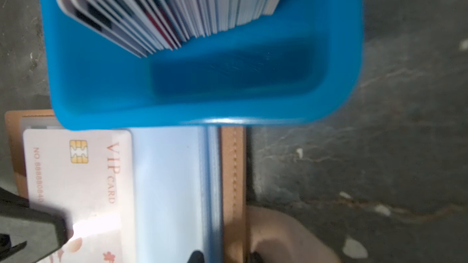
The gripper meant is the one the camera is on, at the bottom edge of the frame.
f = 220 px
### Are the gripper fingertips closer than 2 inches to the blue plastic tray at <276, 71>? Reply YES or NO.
NO.

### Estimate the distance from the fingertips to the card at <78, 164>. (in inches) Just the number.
3.7

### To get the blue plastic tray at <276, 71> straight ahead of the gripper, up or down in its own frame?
up

